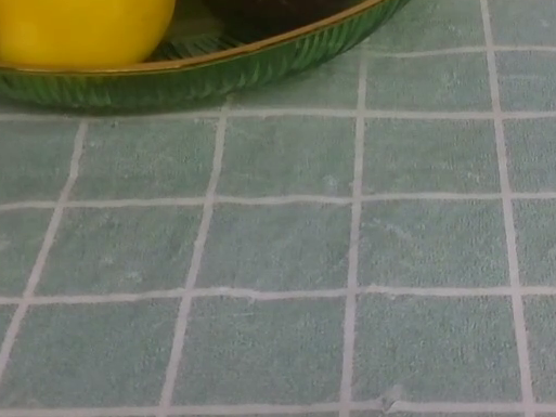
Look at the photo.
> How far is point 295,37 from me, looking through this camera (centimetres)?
32.0
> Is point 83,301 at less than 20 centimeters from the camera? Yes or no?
no
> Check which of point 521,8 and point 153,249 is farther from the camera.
point 521,8
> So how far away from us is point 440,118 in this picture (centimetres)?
33.8
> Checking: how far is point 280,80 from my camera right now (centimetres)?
35.9
